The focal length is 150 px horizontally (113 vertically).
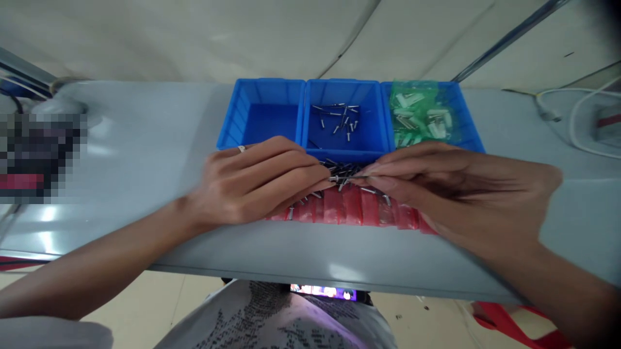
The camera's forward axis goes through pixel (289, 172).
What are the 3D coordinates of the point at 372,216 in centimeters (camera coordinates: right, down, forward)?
(9.6, 6.7, 17.7)

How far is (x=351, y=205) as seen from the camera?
183mm

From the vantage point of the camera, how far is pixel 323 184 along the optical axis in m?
0.112

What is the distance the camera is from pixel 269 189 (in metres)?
0.095

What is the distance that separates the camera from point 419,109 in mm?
189

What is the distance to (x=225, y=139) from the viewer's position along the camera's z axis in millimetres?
184

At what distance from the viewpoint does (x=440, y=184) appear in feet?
0.425

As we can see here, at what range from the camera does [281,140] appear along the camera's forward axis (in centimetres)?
11.0

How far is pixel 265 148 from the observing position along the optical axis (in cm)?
10.7

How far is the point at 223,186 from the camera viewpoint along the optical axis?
93mm

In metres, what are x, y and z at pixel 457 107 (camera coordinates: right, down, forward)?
(0.209, -0.108, 0.191)

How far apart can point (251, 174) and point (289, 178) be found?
2.4 centimetres

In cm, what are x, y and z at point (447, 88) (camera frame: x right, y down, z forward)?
(21.0, -15.1, 20.5)

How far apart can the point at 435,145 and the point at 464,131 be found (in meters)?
0.132
